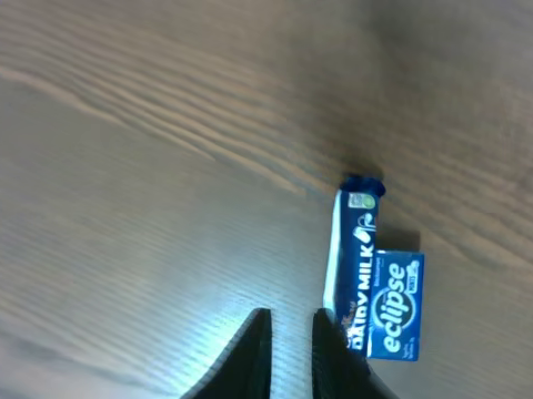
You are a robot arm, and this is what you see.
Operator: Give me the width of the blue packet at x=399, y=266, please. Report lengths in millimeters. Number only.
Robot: 35
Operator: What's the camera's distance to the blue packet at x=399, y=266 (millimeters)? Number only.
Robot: 255
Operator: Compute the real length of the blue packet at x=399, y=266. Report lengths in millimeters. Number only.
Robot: 75
